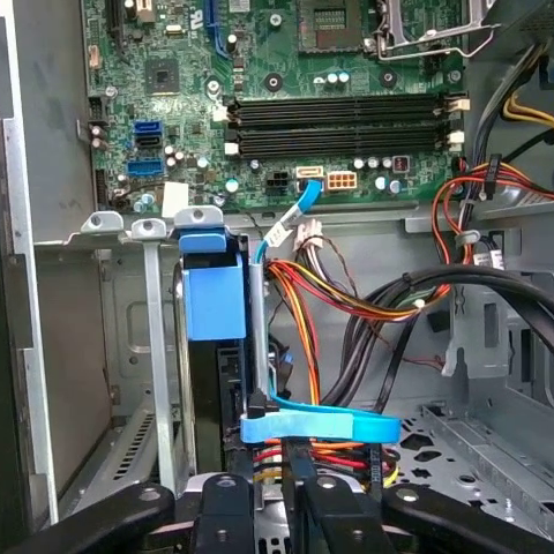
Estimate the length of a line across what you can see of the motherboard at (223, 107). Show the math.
Actual size ≈ 23.7 cm
Edges: (89, 107), (465, 107)
Size in pixels = 465 - 89 = 376 px
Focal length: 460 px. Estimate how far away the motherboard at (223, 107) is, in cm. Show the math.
Distance = focal length * actual size / size in pixels = 460 * 23.7 / 376 = 29.0 cm
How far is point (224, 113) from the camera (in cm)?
28.0
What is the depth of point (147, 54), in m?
0.294
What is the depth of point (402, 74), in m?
0.297
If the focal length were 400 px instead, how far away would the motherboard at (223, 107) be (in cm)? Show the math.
Distance = focal length * actual size / size in pixels = 400 * 23.7 / 376 = 25.2 cm
